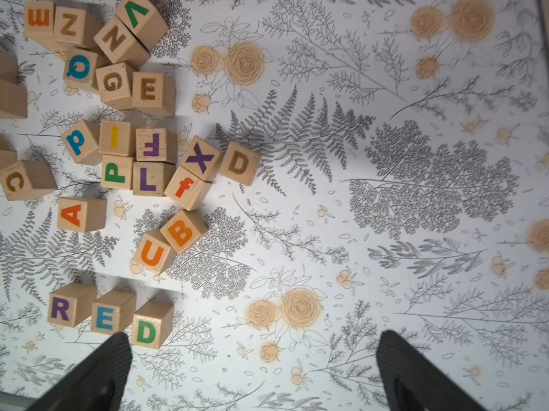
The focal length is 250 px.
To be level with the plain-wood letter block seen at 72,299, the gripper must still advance 11.8 cm.
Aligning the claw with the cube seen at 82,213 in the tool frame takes 16.3 cm to the left and 3.0 cm down.
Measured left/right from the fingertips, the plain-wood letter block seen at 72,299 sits 17.7 cm to the left.
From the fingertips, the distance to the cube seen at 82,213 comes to 22.3 cm.
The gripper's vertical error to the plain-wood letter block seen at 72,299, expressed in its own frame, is 10.3 cm down.
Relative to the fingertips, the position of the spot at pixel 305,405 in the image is lower.
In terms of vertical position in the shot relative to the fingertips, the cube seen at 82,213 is further up.
